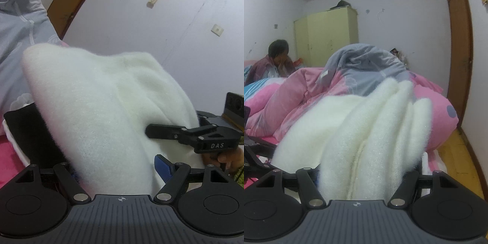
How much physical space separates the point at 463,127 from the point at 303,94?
1798mm

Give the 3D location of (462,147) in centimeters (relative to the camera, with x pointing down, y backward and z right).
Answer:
(28.2, -136.1, 115.3)

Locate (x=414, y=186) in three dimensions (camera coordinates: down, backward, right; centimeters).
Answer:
(3.7, -7.1, 2.8)

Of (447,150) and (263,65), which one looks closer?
(263,65)

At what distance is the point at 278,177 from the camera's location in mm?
67

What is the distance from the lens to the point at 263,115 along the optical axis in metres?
0.606

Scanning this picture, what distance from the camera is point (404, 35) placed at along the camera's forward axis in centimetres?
195.0

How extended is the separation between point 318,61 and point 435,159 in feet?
7.288

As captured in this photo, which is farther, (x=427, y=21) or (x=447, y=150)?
(x=427, y=21)

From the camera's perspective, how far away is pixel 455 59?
1.653m

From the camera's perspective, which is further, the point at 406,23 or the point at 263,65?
the point at 406,23

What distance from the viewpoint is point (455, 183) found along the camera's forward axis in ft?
0.222

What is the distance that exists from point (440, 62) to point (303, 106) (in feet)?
7.564

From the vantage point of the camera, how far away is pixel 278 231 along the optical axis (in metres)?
0.032

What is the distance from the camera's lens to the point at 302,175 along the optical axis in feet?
0.251

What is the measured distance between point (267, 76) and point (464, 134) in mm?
2278

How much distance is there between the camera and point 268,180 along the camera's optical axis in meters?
0.065

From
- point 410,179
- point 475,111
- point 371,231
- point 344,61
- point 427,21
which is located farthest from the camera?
point 427,21

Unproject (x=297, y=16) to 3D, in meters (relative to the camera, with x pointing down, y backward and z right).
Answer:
(-2.031, -1.834, -1.245)

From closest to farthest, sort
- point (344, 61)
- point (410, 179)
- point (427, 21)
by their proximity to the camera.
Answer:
1. point (410, 179)
2. point (344, 61)
3. point (427, 21)

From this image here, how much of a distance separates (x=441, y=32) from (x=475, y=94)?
51.73 inches

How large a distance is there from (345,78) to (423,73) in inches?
80.89

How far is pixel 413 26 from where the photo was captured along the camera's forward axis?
1.840 meters
